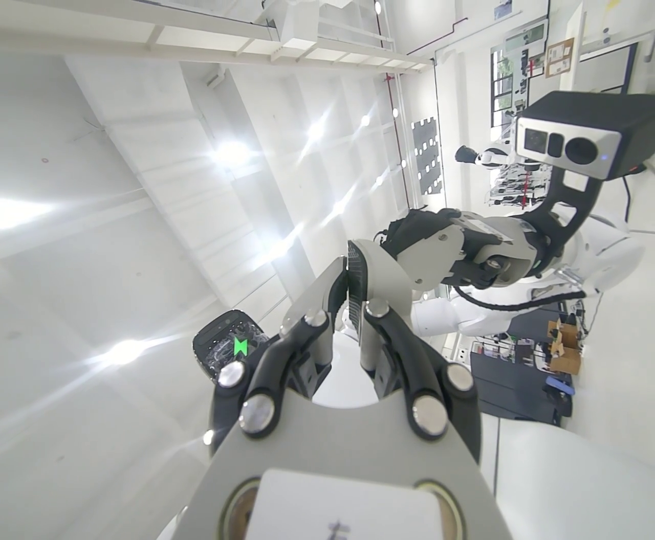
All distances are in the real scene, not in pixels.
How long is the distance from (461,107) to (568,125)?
6.44 meters

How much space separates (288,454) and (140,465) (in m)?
3.71

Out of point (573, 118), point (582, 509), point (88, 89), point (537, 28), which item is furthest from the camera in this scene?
point (537, 28)

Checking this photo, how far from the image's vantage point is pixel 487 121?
16.217 feet

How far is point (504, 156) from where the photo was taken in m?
2.84

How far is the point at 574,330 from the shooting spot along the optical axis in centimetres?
244.9

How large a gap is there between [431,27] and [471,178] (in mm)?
3240

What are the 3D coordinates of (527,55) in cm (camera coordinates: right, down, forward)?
(331.5, -361.6, 419.4)

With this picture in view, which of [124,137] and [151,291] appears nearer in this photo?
[124,137]

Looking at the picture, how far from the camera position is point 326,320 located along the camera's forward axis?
0.309 ft

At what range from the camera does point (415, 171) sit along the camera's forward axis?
6445 mm

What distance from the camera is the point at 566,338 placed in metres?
2.41

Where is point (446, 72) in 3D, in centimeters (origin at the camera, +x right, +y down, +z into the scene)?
(222.5, -400.4, 509.4)

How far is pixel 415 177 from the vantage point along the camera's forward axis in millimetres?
6493

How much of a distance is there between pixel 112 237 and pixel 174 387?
174.0 cm

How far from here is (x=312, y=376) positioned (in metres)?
0.09

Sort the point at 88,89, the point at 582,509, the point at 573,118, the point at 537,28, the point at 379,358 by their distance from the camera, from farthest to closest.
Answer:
the point at 537,28
the point at 88,89
the point at 582,509
the point at 573,118
the point at 379,358

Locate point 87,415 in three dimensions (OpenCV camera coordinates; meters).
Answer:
(-2.264, 1.421, 1.979)

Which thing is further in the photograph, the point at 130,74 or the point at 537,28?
the point at 537,28

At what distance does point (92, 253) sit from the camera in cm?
202.5

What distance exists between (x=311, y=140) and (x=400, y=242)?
13.733ft

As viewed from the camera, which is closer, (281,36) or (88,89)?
(88,89)

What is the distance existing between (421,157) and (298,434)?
23.163 ft
